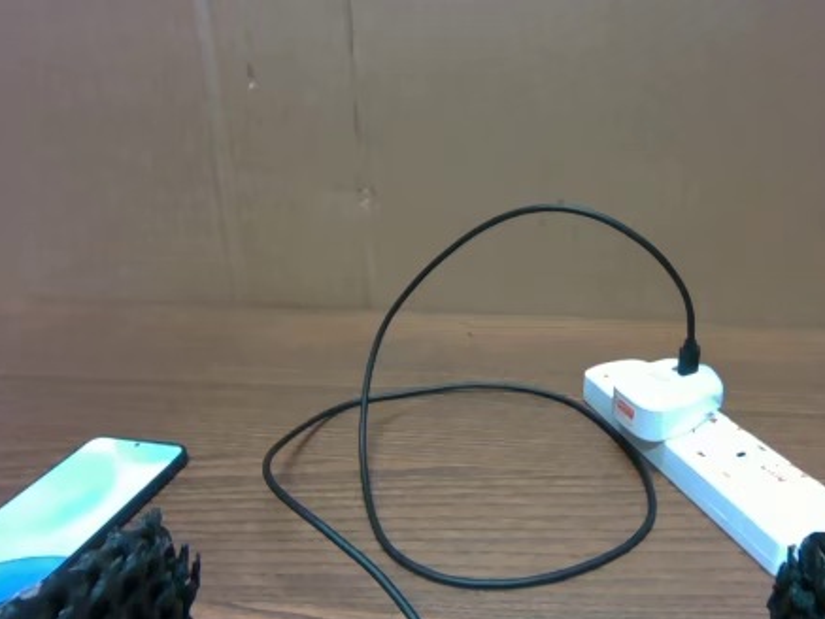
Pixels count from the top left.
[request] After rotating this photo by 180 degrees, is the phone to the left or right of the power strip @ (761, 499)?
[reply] right
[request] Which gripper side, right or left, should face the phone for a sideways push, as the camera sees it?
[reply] left
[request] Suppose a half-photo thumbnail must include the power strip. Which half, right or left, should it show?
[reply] right
